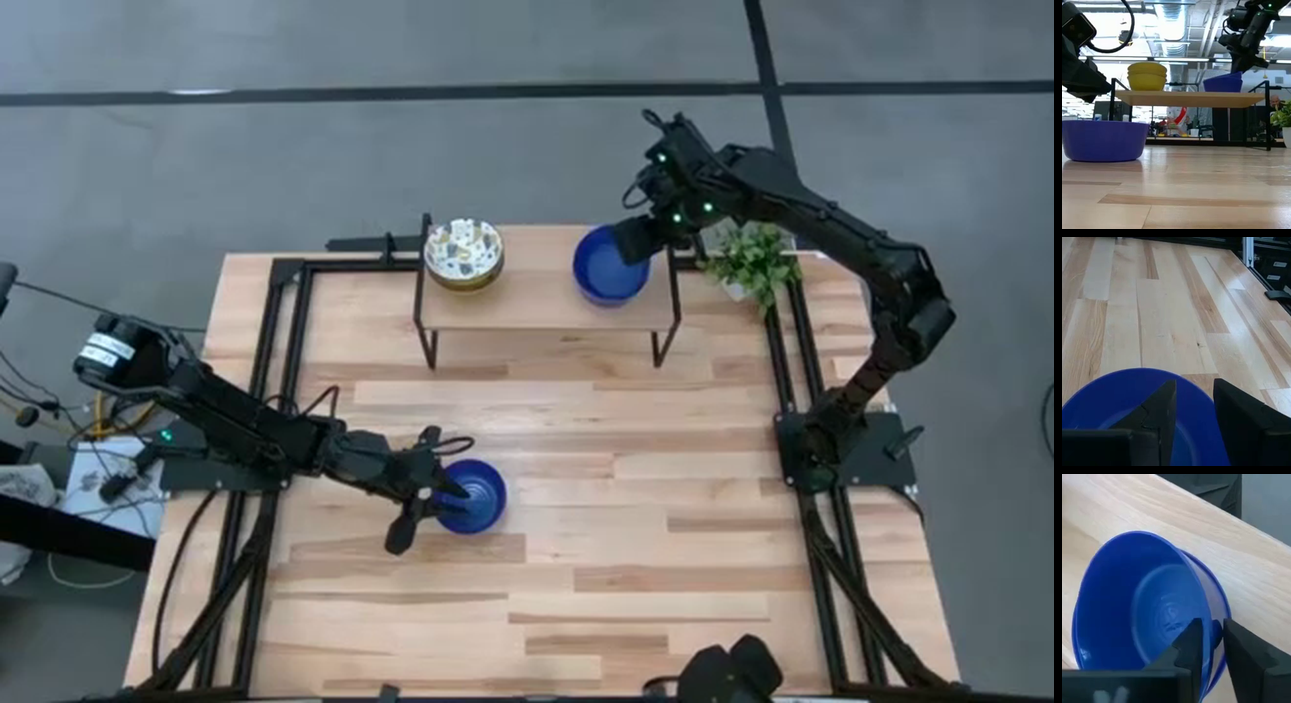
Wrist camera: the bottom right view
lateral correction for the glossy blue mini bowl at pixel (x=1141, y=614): left
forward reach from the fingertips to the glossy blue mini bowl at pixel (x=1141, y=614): 4.2 cm
